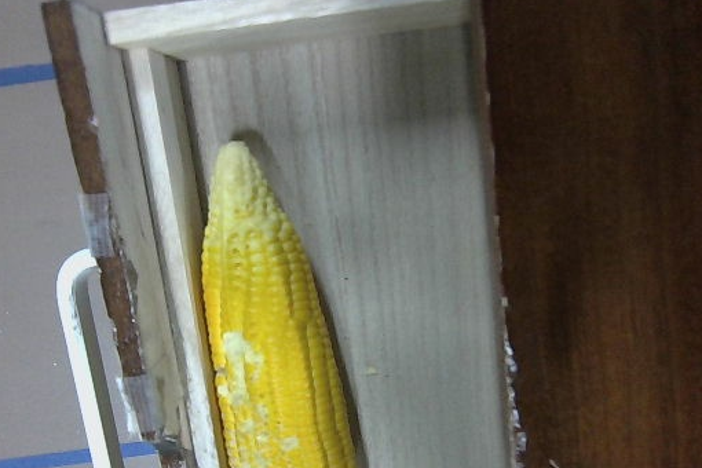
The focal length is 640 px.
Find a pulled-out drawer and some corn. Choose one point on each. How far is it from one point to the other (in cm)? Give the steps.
Pulled-out drawer: pixel (421, 236), depth ~ 29.2 cm
Corn: pixel (284, 430), depth ~ 25.7 cm
Difference in the image plane ~ 10.1 cm
Depth difference = 29.2 - 25.7 = 3.5 cm
Total distance = sqrt(difference in the image plane**2 + depth difference**2) = sqrt(10.1**2 + 3.5**2) = 10.7 cm
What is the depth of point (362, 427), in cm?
30.9
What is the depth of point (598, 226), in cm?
19.2
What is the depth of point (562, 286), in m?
0.195
